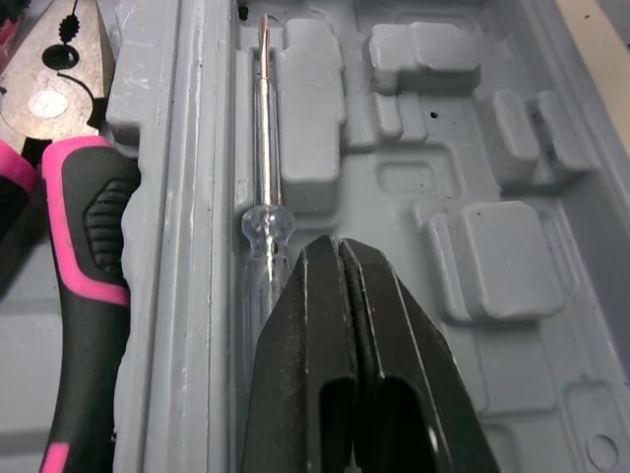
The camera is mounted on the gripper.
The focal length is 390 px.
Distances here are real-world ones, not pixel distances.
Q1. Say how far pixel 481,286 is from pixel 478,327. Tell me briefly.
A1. About 1.4cm apart.

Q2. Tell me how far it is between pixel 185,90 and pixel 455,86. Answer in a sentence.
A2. It comes to 8.5cm.

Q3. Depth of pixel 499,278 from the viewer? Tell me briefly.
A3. About 9.1cm from the camera.

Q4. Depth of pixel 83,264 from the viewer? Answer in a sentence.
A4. That's 8.7cm.

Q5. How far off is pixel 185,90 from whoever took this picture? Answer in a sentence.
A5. That's 10.8cm.

